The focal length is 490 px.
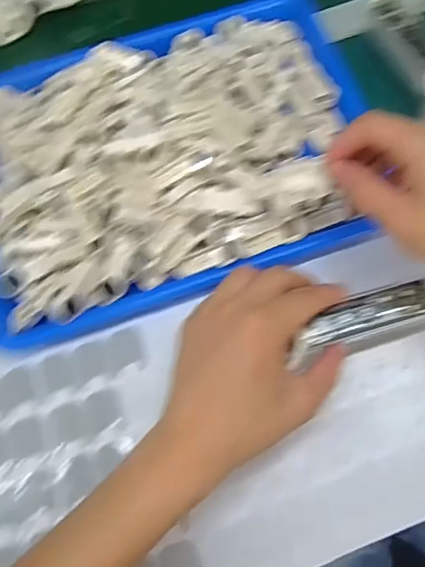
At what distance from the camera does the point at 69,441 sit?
0.373m

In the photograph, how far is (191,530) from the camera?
0.347 metres

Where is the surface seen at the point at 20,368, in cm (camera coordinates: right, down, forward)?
(-14.0, 6.0, 38.8)

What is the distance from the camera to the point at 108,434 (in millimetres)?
376

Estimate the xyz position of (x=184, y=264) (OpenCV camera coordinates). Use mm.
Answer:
(-20, -15, 378)

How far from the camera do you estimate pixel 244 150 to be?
39.4 centimetres

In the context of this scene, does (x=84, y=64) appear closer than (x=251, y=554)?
No

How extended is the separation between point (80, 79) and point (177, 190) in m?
0.142

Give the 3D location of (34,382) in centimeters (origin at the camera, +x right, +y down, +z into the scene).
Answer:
(-12.8, 7.0, 38.6)

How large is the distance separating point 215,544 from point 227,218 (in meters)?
0.223

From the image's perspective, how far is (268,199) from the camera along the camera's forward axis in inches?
15.17

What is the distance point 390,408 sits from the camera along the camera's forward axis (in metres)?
0.344

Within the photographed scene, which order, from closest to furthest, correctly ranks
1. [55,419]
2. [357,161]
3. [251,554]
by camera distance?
[357,161]
[251,554]
[55,419]

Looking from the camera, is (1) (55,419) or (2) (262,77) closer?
(1) (55,419)

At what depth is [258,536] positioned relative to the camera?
337 millimetres

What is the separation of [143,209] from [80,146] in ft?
0.248

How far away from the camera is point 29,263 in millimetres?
397

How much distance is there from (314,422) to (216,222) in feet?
0.533

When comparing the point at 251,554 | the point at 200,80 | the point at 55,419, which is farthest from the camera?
the point at 200,80

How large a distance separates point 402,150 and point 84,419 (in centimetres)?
28.1

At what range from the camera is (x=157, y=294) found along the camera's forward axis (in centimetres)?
38.7

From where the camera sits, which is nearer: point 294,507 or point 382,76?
point 294,507

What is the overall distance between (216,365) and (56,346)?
0.165 metres
